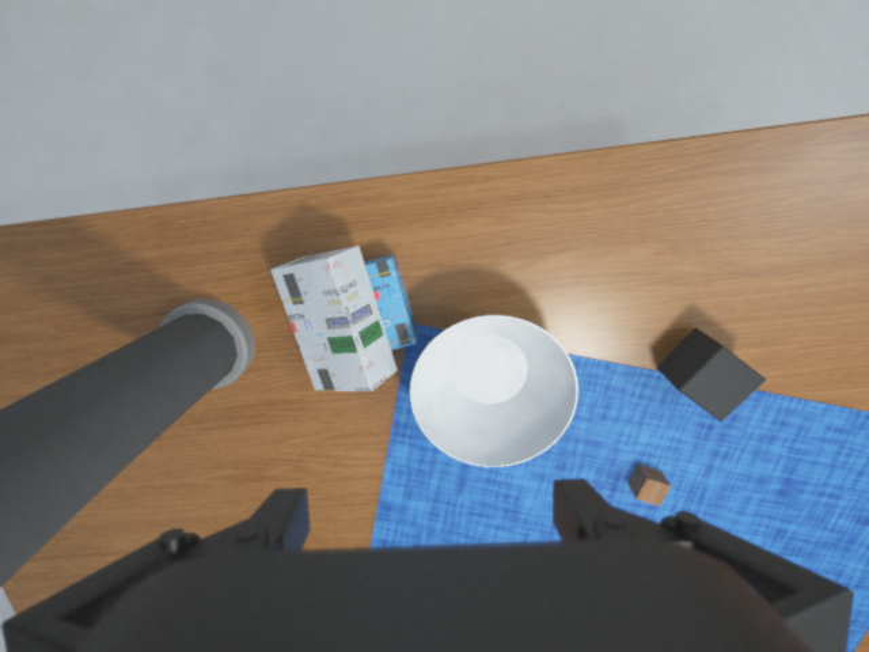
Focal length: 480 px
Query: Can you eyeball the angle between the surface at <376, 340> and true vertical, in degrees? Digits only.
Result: 27
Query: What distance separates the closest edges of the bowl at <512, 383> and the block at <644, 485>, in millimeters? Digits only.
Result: 123
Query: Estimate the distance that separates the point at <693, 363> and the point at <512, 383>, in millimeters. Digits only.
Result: 164
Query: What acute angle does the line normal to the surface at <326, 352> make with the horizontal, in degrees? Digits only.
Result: 63
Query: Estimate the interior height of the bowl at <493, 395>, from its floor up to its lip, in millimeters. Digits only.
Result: 56
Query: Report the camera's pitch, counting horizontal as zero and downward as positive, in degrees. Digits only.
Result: 72
